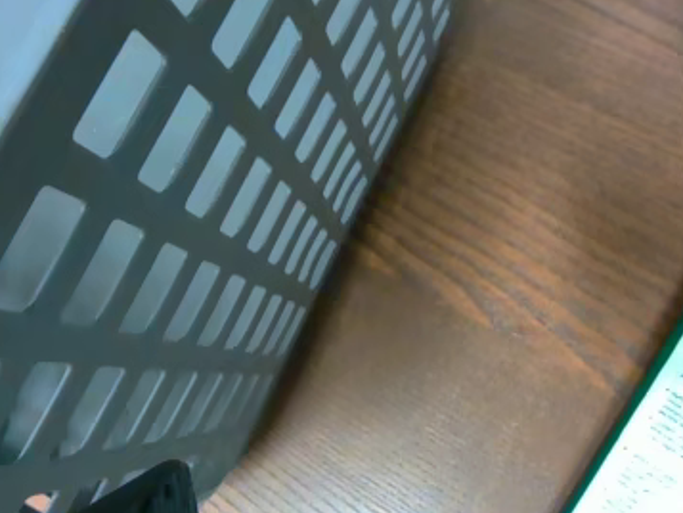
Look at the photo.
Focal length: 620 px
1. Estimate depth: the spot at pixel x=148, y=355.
Roughly 0.205 metres.
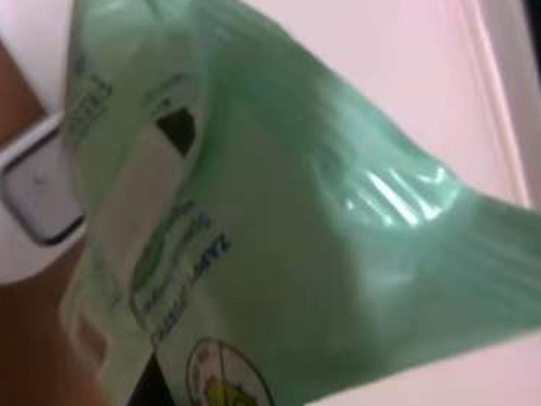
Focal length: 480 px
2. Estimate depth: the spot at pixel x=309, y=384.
Roughly 0.066 metres.
